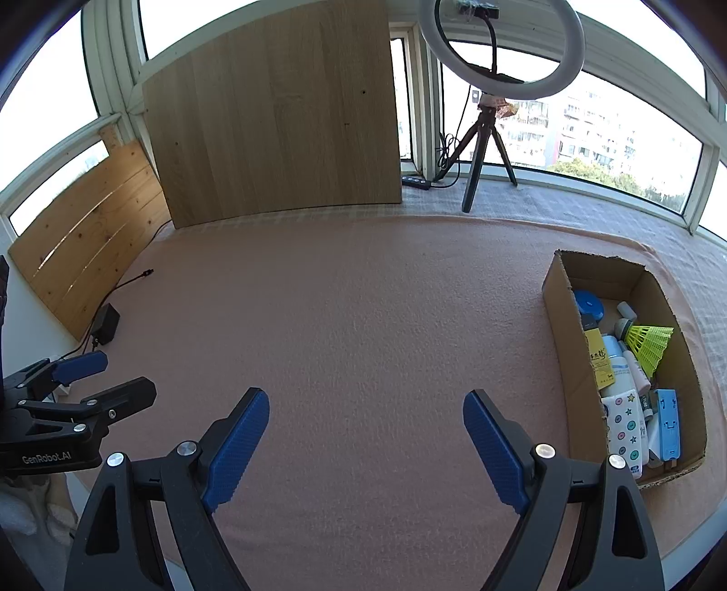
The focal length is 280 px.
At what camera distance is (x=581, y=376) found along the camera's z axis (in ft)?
0.596

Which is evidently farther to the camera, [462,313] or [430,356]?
[462,313]

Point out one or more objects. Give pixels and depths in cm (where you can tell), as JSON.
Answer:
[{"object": "flat light-blue case", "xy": [668, 419]}, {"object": "open brown cardboard box", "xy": [564, 345], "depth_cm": 22.6}, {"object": "yellow-green shuttlecock", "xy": [648, 343]}, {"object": "upright pale wooden board", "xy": [277, 118], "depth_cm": 38.1}, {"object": "pink felt-covered tabletop", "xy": [363, 319], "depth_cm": 30.6}]

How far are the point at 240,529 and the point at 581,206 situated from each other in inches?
29.75

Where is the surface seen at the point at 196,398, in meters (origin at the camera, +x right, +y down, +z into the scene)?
(-0.189, 0.093, 0.264)

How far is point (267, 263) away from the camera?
396 mm

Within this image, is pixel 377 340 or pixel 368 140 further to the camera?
pixel 368 140

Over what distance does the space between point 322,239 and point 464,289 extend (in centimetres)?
22.4

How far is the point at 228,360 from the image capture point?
29.2 centimetres

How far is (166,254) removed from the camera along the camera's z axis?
1.583ft

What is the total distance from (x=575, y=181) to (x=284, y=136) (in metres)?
0.645

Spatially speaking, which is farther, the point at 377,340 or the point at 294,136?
the point at 294,136

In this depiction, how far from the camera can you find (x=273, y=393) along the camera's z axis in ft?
0.853

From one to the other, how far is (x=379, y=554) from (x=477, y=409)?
16.4 cm

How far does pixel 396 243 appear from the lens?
0.385 metres

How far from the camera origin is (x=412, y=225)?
0.412 m

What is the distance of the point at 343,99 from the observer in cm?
35.2

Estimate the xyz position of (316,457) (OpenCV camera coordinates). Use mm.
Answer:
(-42, 122, 217)
